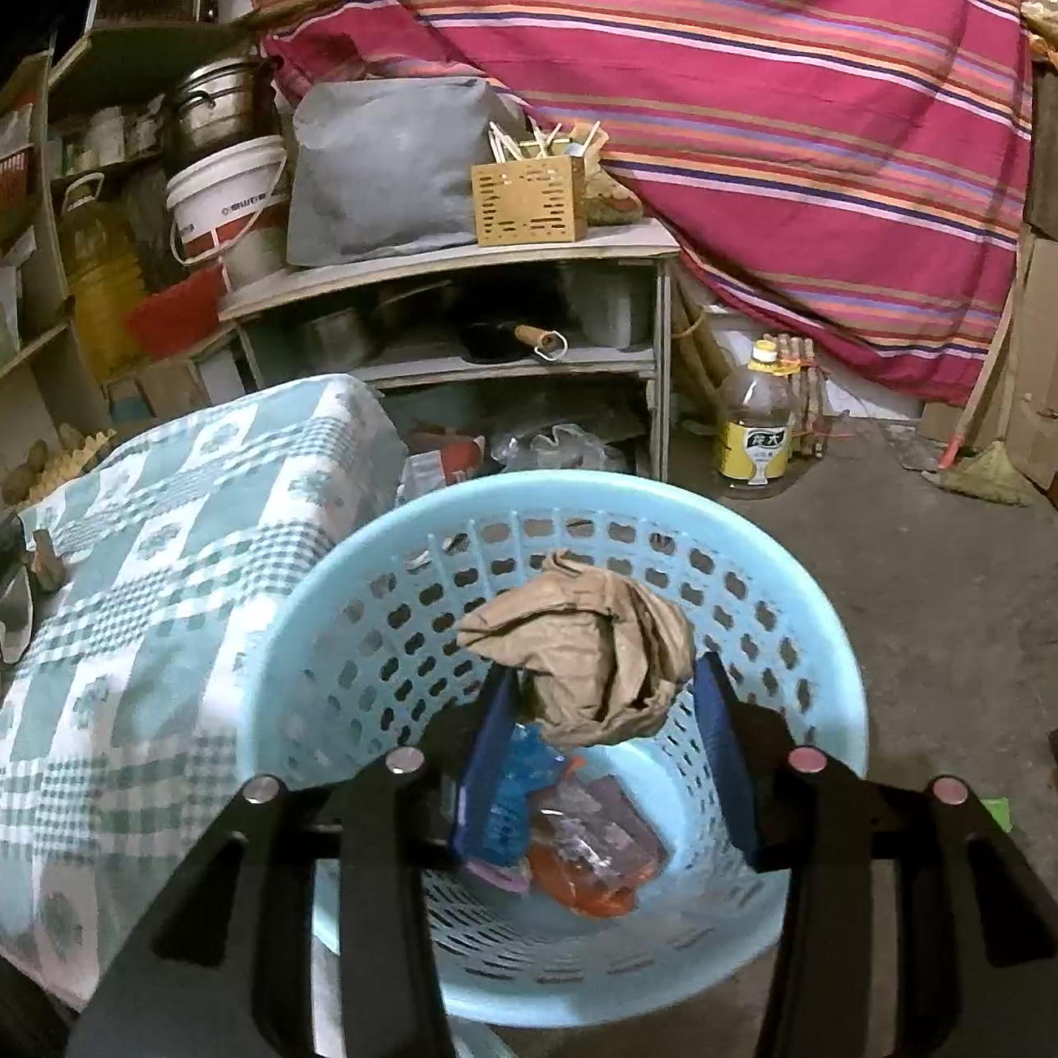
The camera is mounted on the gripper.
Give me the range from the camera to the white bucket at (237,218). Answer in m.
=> 0.652 metres
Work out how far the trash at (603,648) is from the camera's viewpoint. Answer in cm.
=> 10.3 centimetres
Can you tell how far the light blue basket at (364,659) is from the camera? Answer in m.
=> 0.238 metres
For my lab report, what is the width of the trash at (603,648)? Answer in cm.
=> 4.4 centimetres
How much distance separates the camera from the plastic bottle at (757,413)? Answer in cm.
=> 96.4 centimetres
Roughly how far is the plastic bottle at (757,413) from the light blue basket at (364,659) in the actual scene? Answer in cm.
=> 90.4 centimetres
